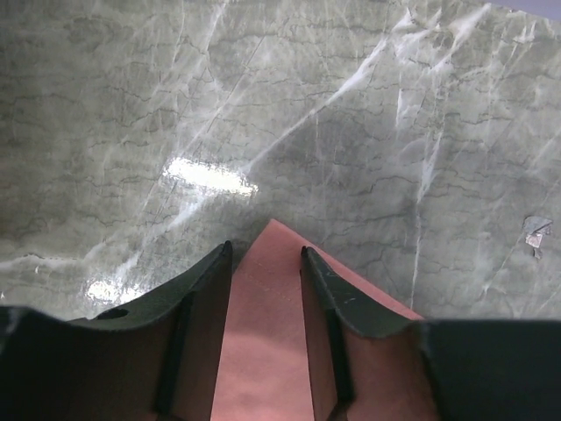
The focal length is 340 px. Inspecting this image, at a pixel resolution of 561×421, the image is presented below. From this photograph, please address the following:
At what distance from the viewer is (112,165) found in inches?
5.91

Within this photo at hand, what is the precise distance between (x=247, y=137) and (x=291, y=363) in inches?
4.16

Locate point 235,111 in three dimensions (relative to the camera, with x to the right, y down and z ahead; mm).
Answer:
(-19, -44, 148)

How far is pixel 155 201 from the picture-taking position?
15.2cm

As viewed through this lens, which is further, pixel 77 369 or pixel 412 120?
pixel 412 120

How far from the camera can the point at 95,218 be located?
15.3 cm

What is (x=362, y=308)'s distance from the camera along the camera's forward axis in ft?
0.268

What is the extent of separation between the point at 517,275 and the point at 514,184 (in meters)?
0.042

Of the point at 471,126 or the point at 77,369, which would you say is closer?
the point at 77,369

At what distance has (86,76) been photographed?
0.146 m

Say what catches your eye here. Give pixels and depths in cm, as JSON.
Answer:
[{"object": "small scrap", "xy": [535, 232], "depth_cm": 15.5}]

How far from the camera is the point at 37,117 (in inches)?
5.81

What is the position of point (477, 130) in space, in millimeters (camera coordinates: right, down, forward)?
(87, -36, 150)

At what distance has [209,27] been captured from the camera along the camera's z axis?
145 mm

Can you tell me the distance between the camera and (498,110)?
149mm

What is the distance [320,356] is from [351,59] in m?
0.122

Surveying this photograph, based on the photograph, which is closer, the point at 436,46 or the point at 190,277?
the point at 190,277

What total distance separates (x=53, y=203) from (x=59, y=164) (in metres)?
0.018
